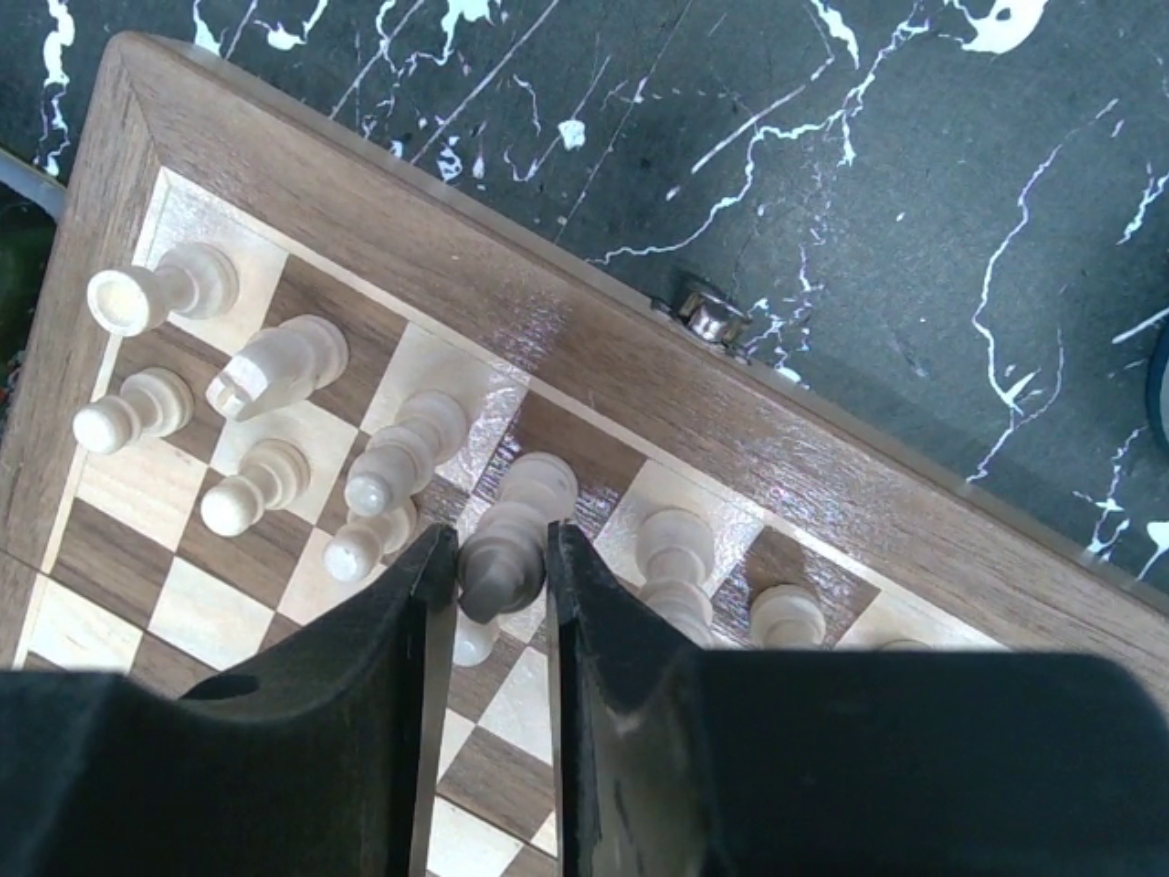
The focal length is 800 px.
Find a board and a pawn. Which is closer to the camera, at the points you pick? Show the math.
Board: at (110, 589), depth ~ 21.7 cm
Pawn: at (148, 410), depth ~ 18.1 cm
Comparison: 18.1 < 21.7
Closer to the camera: pawn
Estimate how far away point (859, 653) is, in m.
0.03
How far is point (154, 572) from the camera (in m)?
0.21
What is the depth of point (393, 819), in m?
0.10
